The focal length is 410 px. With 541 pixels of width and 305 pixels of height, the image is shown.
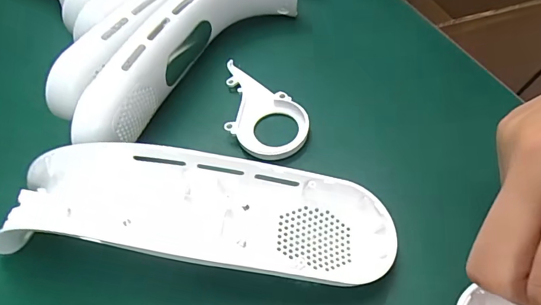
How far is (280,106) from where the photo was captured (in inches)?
10.42

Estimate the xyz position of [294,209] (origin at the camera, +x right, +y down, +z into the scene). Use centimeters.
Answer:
(1.2, 2.9, 20.8)

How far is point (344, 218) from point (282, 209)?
33 mm

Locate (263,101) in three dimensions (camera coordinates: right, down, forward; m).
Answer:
(-0.005, -0.034, 0.272)

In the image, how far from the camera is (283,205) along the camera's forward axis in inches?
8.16

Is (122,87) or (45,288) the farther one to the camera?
(122,87)

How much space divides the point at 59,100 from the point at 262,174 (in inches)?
5.35

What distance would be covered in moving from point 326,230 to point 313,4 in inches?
8.43

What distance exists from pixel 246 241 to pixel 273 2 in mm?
202

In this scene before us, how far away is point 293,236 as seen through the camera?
202mm

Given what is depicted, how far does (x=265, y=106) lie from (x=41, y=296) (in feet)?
0.54

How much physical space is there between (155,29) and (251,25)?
9.4cm

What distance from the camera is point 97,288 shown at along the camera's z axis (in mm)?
197

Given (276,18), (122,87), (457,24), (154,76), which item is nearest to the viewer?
(122,87)

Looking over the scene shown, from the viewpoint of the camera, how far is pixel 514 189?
0.456ft

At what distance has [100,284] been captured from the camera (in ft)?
0.65

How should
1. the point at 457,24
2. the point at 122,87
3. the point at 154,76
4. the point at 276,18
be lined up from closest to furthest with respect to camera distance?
1. the point at 122,87
2. the point at 154,76
3. the point at 276,18
4. the point at 457,24

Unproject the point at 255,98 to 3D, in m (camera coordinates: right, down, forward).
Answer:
(-0.010, -0.037, 0.275)

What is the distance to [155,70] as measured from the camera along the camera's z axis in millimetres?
254

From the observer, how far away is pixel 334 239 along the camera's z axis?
206 millimetres

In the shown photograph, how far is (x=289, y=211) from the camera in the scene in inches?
8.16

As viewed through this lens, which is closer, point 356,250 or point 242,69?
point 356,250

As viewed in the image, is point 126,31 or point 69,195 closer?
point 69,195
